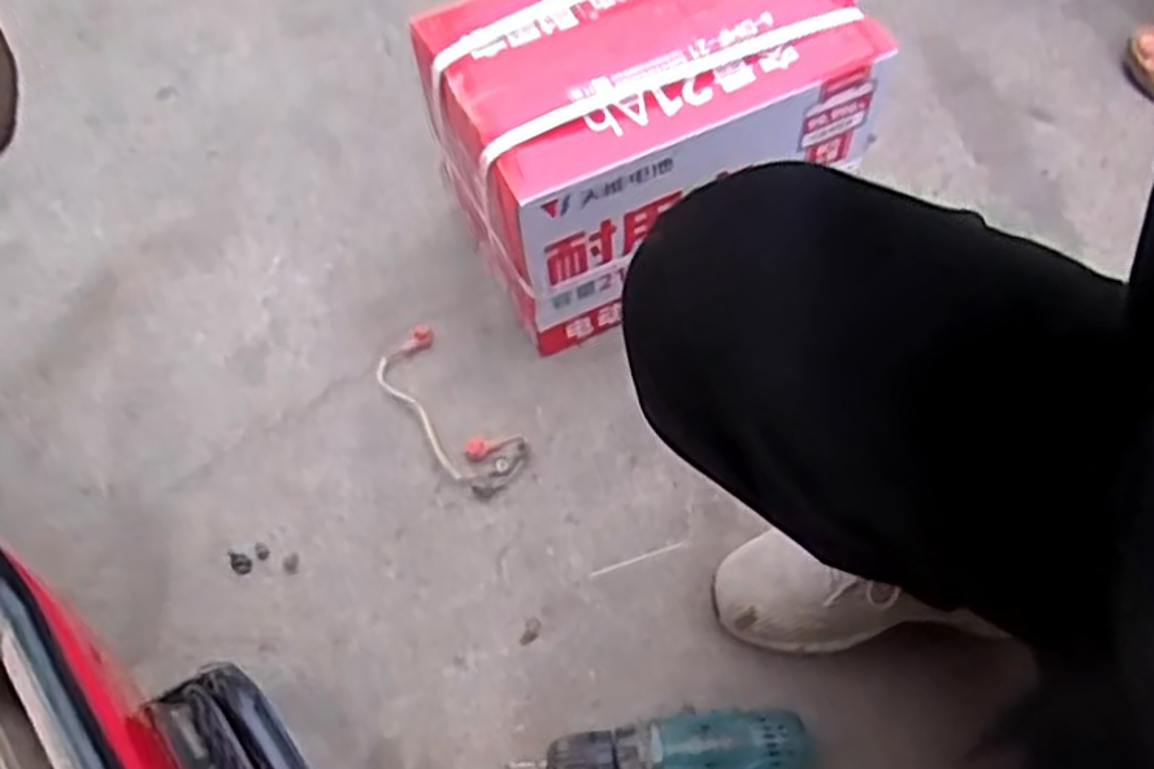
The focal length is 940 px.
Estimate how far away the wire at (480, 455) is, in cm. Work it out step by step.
Endpoints: (392, 349), (508, 487)
Real size ~ 15.3 cm
Apparent size = sqrt((508 - 392)**2 + (487 - 349)**2) = 180 px
Distance = focal length * real size / apparent size = 940 * 15.3 / 180 = 79.9 cm
